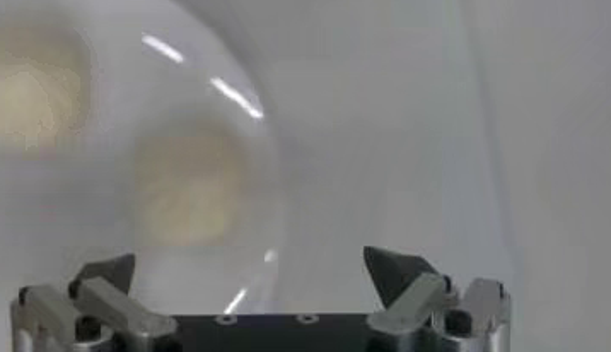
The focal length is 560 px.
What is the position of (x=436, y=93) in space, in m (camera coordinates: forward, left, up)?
(0.547, -0.121, 0.079)

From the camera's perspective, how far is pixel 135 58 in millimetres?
384

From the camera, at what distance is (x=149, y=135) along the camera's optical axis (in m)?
0.39

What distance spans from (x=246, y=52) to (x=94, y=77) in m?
0.13

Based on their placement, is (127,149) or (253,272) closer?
(127,149)

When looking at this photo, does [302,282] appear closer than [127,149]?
No

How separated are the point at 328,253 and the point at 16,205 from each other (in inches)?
9.47

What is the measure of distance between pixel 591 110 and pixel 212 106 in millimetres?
301

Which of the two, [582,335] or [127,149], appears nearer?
[127,149]

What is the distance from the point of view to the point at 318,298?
455 millimetres

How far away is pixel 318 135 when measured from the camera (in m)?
0.47

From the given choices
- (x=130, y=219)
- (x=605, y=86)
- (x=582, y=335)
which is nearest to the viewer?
(x=130, y=219)

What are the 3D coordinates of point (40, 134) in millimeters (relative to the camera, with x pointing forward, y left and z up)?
(353, 176, 27)

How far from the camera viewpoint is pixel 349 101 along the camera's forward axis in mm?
494

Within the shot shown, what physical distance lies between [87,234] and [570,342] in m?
0.41

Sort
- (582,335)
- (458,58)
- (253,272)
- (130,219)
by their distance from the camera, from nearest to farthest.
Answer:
(130,219) < (253,272) < (582,335) < (458,58)

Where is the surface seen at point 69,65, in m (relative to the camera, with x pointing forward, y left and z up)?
(0.363, 0.162, 0.075)

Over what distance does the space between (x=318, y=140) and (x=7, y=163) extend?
24.2 cm

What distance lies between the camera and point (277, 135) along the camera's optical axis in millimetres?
453

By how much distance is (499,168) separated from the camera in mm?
557

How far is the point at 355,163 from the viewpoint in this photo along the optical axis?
19.29 inches

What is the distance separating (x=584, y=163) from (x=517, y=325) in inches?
6.68

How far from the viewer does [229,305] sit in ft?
1.34
